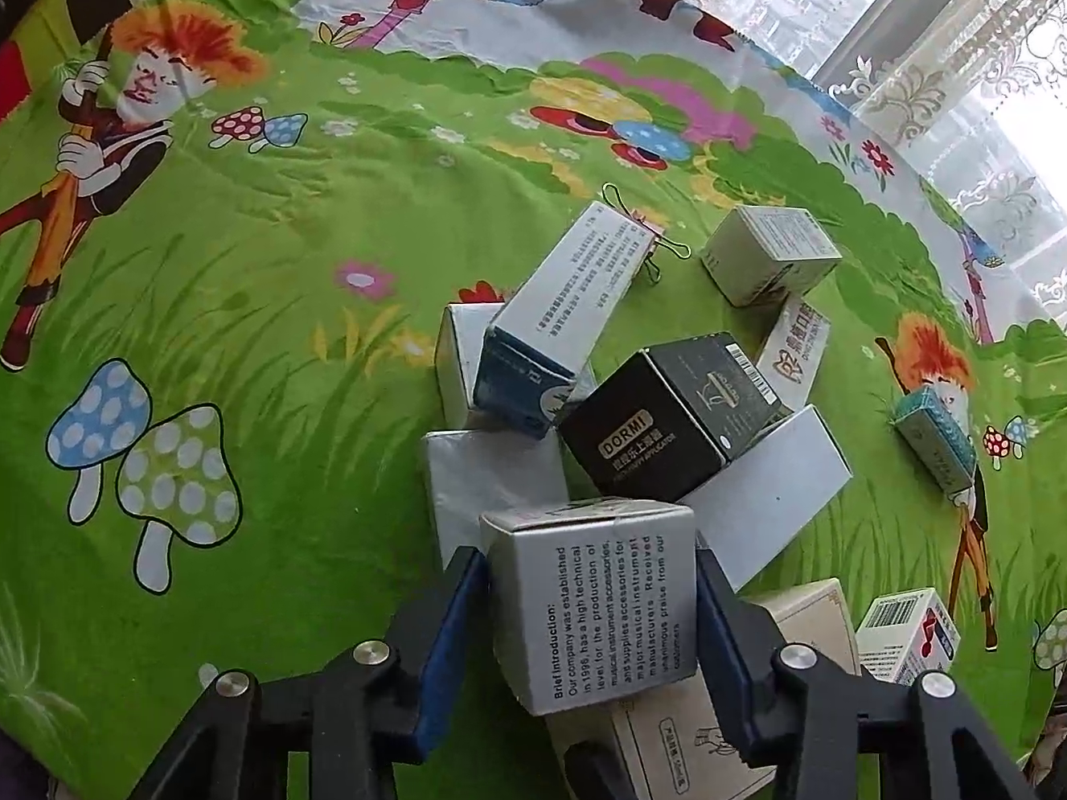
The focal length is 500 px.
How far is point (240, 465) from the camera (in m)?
0.14
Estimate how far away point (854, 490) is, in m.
0.23
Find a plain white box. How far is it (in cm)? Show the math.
Location: (477, 473)
Edge pixels: (430, 501), (563, 475)
Size in pixels = sqrt((563 - 430)**2 + (501 - 475)**2) = 136 px
Real size ~ 3.9 cm
Depth = focal length * real size / size in pixels = 500 * 3.9 / 136 = 14.3 cm
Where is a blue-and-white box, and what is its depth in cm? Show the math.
Location: (539, 342)
Edge pixels: (517, 293), (598, 337)
Size in pixels = sqrt((598 - 517)**2 + (337 - 293)**2) = 92 px
Real size ~ 2.3 cm
Depth = focal length * real size / size in pixels = 500 * 2.3 / 92 = 12.5 cm
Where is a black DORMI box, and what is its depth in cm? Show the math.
Location: (682, 408)
Edge pixels: (626, 362), (712, 474)
Size in pixels = sqrt((712 - 626)**2 + (474 - 362)**2) = 141 px
Real size ~ 3.7 cm
Depth = focal length * real size / size in pixels = 500 * 3.7 / 141 = 13.1 cm
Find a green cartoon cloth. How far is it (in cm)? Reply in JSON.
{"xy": [209, 252], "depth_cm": 16.1}
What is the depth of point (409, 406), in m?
0.17
